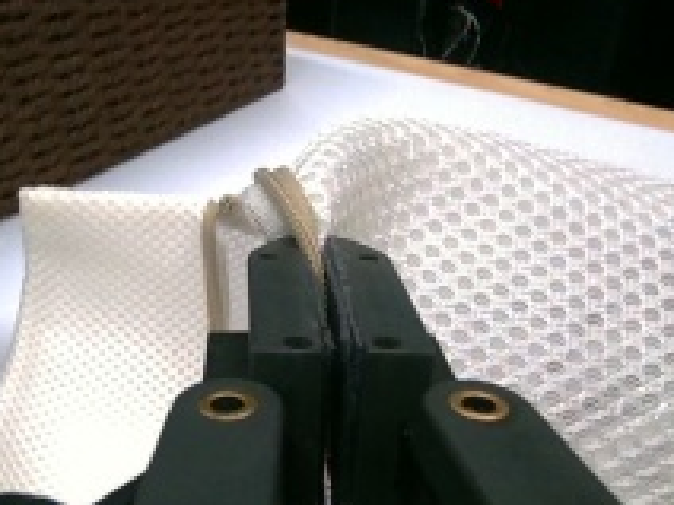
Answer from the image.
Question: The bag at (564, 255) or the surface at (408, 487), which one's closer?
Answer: surface at (408, 487)

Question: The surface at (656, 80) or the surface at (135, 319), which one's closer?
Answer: surface at (135, 319)

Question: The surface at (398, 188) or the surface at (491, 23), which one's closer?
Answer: surface at (398, 188)

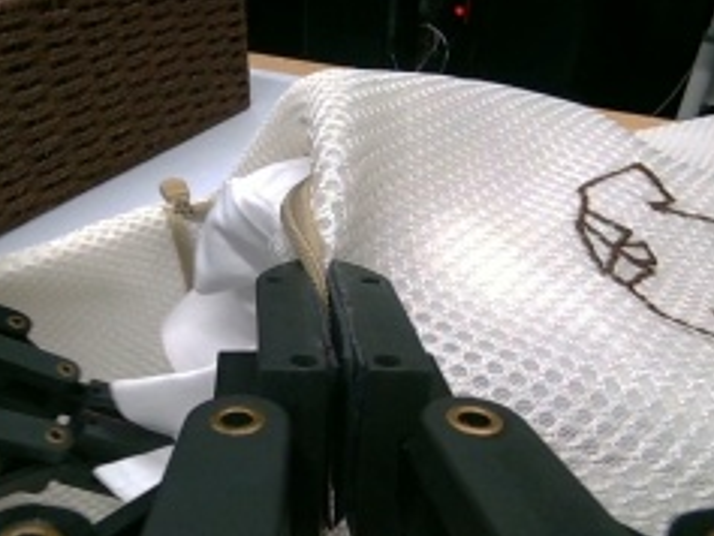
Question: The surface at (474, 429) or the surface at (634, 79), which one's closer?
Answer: surface at (474, 429)

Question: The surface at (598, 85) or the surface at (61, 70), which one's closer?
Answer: surface at (61, 70)

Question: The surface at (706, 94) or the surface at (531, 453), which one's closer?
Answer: surface at (531, 453)

